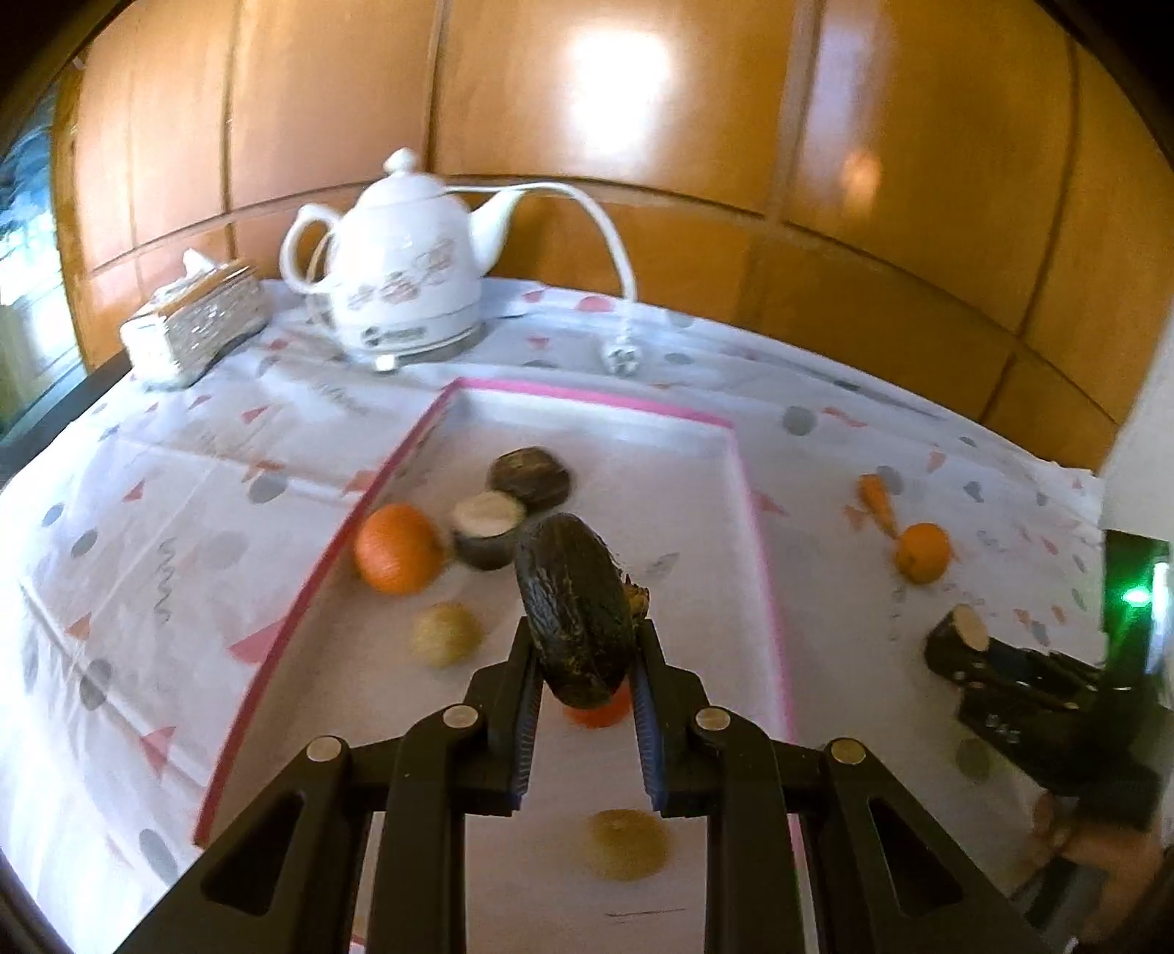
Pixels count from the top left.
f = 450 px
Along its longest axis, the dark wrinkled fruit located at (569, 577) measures 4.8 centimetres.
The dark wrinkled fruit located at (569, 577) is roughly 2.3 centimetres across.
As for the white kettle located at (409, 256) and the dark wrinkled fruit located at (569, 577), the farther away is the white kettle.
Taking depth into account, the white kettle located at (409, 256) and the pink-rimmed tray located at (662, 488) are 27.0 centimetres apart.
